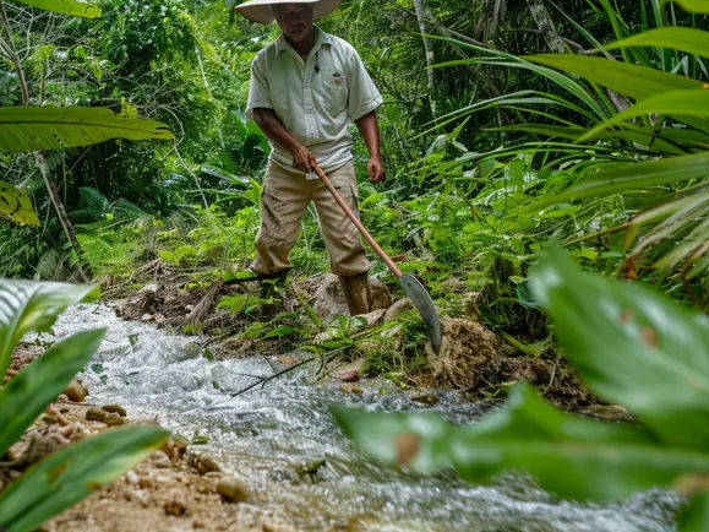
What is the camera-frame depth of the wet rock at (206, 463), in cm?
136.5
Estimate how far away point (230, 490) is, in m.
1.190
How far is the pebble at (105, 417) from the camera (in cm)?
170.2
